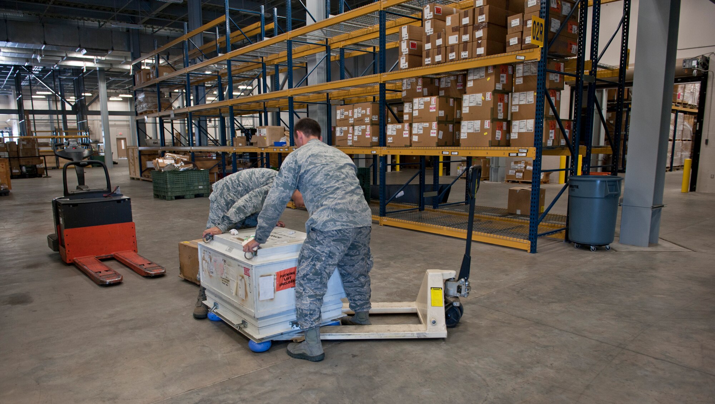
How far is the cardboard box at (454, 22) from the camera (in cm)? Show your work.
Edges: (462, 11), (446, 31)
Physical size ≈ 38.9 cm
Size in the image = sqrt((462 - 446)^2 + (31 - 11)^2) = 26 px
Focal length ≈ 430 px
Depth = focal length * physical size / size in the image = 430 * 38.9 / 26 = 643.3 cm
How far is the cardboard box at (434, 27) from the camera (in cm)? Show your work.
Edges: (424, 27), (445, 27)
Physical size ≈ 34.4 cm
Size in the image = 445 - 424 = 21 px
Depth = focal length * physical size / size in the image = 430 * 34.4 / 21 = 704.4 cm
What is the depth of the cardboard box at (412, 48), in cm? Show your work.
Edges: (399, 47), (422, 47)
Physical size ≈ 39.5 cm
Size in the image = 422 - 399 = 23 px
Depth = focal length * physical size / size in the image = 430 * 39.5 / 23 = 738.5 cm
